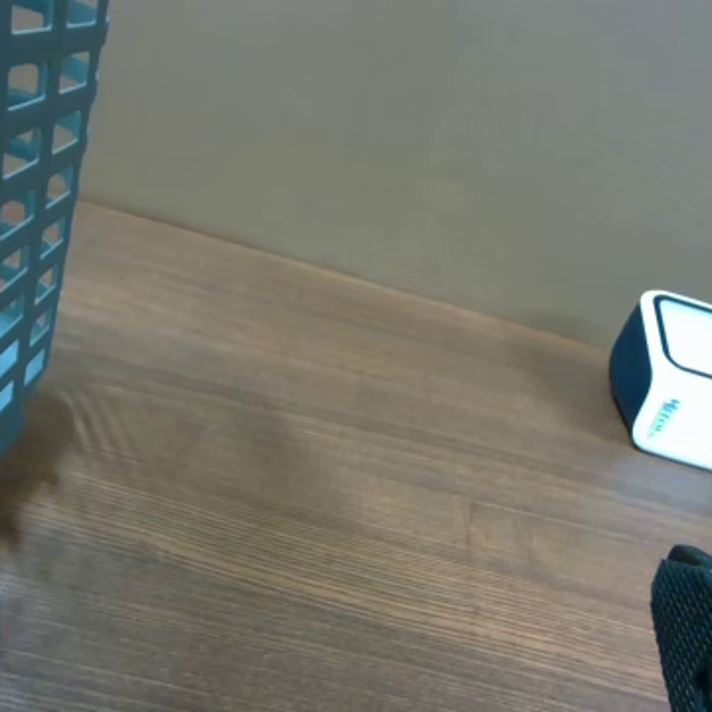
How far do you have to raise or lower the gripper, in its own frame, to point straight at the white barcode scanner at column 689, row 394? 0.152 m down.
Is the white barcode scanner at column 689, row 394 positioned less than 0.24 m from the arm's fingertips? No.
